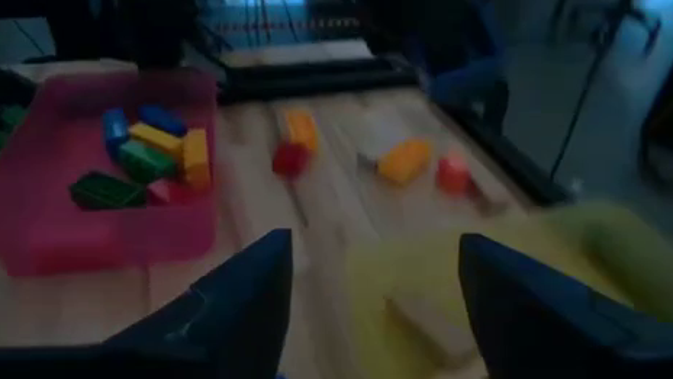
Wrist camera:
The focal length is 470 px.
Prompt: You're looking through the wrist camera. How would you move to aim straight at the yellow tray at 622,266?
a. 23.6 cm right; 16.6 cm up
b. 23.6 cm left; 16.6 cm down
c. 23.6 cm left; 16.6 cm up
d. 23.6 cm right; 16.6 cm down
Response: d. 23.6 cm right; 16.6 cm down

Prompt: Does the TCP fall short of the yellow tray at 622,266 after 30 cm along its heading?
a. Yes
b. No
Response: b. No

